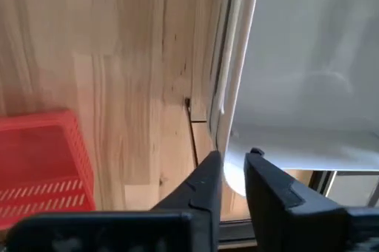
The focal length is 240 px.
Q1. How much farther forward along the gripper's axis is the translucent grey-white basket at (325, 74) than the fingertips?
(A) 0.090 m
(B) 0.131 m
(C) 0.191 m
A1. C

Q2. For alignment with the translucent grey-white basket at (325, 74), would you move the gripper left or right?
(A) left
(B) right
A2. B

